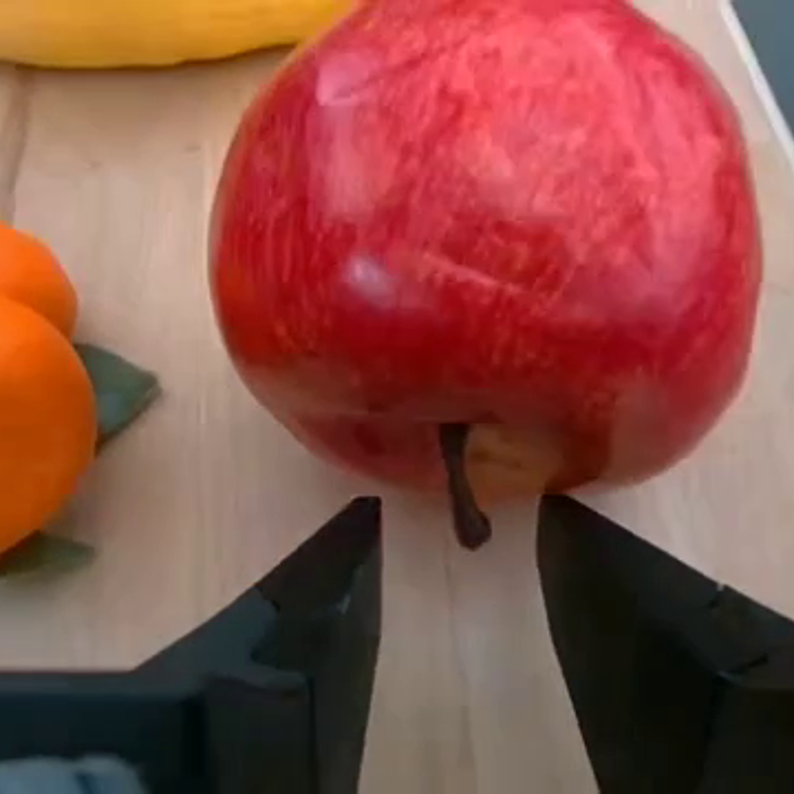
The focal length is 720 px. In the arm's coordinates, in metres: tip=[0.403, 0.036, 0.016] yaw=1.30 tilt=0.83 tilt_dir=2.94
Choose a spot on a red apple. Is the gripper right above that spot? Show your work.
Red apple: pixel (486, 232)
Spot straight below the gripper: (457, 522)
Error right in the image ≈ 0.004 m
Error up in the image ≈ 0.021 m
Image right, in the arm's axes = (cos(yaw), sin(yaw)) = (cos(1.30), sin(1.30)) = (0.267, 0.964)
Image up, in the arm's axes = (-sin(yaw), cos(yaw)) = (-0.964, 0.267)
Move = error right * image right + error up * image up = 0.004 * (0.267, 0.964) + 0.021 * (-0.964, 0.267) = (-0.019, 0.009) m
New position = tip + move = (0.403, 0.036) + (-0.019, 0.009) = (0.384, 0.045) m
Distance to move = sqrt((-0.019)^2 + 0.009^2) = 0.021 m
Lined up (within 0.02 m)? 0.021 >= 0.02, so no
